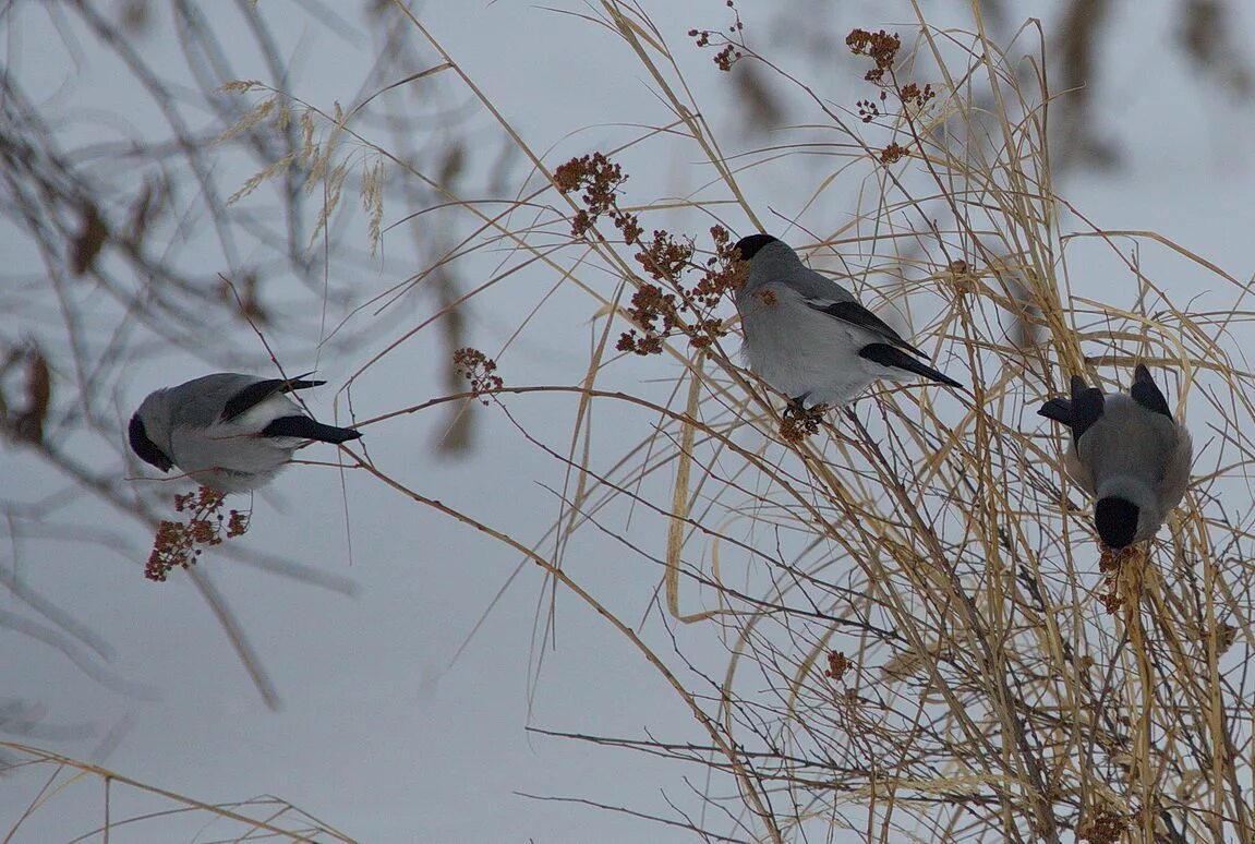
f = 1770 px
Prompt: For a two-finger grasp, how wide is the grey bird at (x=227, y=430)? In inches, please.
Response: ~2.9 in

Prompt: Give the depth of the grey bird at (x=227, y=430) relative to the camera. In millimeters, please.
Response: ~1075 mm

